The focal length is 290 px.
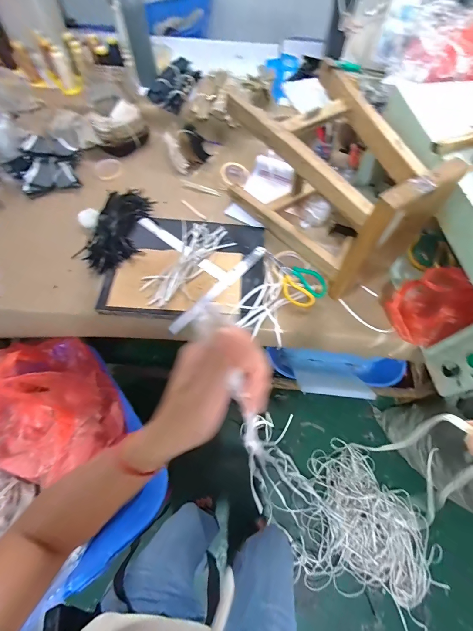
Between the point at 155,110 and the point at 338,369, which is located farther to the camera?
the point at 338,369

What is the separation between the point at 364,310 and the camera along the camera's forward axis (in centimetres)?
78.4

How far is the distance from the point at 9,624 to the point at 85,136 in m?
1.130

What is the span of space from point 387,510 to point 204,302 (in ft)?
3.527

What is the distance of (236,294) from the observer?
72.3cm

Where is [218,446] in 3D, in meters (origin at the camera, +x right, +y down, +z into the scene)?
(-0.071, 0.518, 1.154)

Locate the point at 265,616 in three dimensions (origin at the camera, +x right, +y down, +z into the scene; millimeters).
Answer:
(48, 500, 486)

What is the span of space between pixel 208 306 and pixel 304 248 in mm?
305

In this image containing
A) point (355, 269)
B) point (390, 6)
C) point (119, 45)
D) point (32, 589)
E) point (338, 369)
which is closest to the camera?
point (32, 589)

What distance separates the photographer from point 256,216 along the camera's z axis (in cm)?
84.8

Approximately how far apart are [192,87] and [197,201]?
424mm

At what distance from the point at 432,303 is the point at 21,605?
2.671 ft

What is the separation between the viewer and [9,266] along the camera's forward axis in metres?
0.814

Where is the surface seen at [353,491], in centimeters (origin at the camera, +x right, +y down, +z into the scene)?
(45.1, 67.8, 112.5)

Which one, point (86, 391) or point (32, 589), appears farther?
point (86, 391)

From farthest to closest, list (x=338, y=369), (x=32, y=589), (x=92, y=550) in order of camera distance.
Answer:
(x=338, y=369) → (x=92, y=550) → (x=32, y=589)

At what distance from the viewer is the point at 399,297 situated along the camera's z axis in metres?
0.689

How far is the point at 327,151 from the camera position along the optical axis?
935 millimetres

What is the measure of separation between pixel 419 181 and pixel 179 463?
3.773ft

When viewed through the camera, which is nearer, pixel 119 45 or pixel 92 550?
pixel 92 550

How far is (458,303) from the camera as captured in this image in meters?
0.626

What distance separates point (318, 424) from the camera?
1275 mm

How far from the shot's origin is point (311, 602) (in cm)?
102.9
